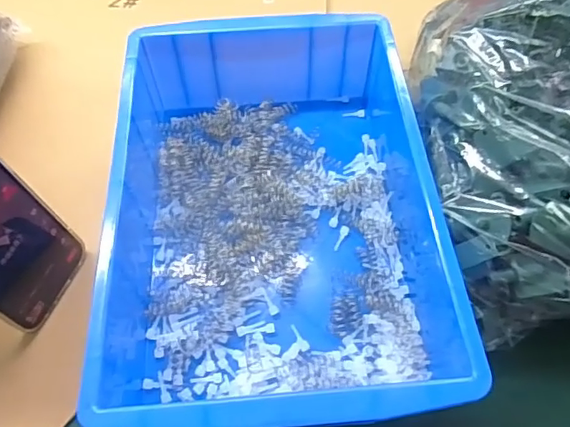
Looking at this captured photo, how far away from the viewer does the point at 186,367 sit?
335 mm

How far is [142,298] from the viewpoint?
0.36m

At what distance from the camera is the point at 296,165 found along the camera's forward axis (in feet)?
1.35

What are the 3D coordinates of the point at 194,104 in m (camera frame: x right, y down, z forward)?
(-0.082, -0.099, 0.459)

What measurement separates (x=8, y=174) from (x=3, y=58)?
0.719 feet

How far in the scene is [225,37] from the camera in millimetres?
404

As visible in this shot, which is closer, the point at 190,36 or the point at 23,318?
the point at 23,318

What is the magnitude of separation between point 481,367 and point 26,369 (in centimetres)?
28.6

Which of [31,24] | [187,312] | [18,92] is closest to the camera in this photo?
[187,312]

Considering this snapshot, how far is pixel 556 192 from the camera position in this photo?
0.968 feet

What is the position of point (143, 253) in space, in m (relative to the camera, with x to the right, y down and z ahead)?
(-0.103, 0.029, 0.374)

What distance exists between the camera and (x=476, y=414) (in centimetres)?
34.1

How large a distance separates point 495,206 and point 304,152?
16.3 cm

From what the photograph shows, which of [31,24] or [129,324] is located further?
[31,24]

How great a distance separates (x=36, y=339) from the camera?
35.5 centimetres

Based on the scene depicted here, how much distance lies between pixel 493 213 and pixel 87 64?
0.42 meters

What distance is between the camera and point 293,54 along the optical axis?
420mm

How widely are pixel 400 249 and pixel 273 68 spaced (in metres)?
0.19

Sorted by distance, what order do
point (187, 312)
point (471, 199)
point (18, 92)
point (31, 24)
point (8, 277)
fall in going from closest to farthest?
point (471, 199) < point (187, 312) < point (8, 277) < point (18, 92) < point (31, 24)

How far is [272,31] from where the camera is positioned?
0.40 metres

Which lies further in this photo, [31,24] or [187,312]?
[31,24]

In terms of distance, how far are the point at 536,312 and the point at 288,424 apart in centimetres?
17.9

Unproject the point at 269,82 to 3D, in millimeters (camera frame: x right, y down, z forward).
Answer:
(-13, -116, 444)
